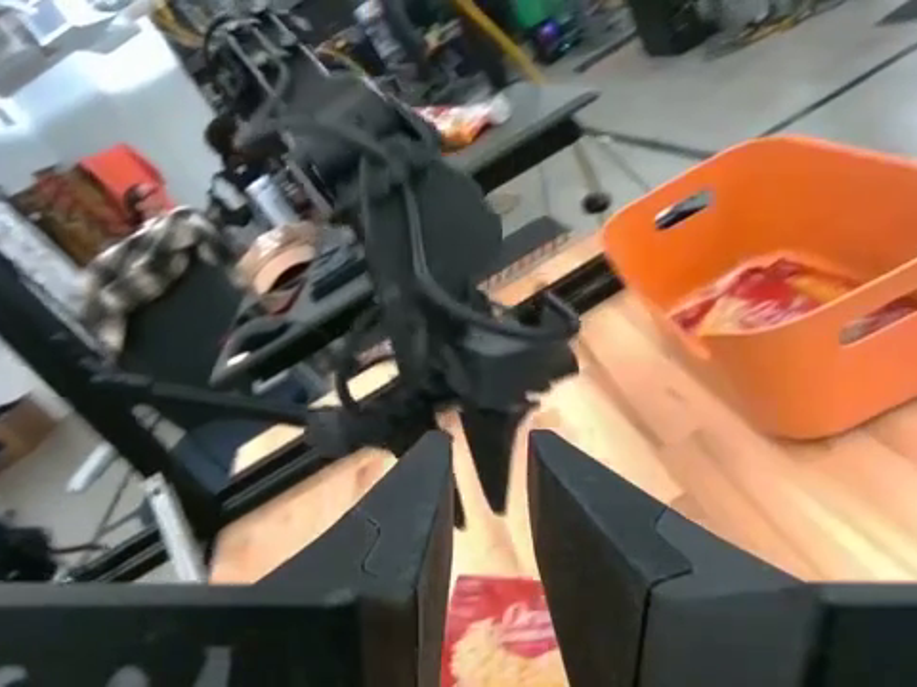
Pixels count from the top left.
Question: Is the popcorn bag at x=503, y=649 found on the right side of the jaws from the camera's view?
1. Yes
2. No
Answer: 1.

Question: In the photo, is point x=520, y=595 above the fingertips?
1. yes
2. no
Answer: 2.

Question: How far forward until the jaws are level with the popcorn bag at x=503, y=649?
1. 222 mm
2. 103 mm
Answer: 1.

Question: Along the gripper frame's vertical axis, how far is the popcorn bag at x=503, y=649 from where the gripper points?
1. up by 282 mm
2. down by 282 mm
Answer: 2.

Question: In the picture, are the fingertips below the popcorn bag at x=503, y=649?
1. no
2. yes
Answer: 1.

